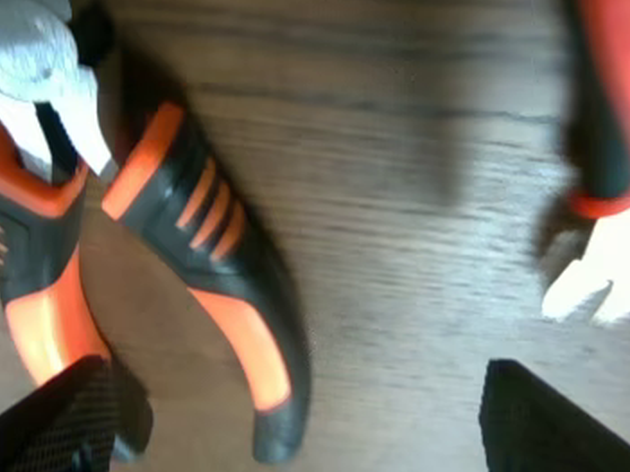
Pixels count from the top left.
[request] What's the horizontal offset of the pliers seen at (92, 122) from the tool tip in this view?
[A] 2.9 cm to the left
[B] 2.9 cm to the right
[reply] [A] 2.9 cm to the left
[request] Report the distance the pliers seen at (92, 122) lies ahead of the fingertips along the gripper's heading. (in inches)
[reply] 0.3 in
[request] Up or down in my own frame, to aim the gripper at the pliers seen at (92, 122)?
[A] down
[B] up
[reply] [B] up
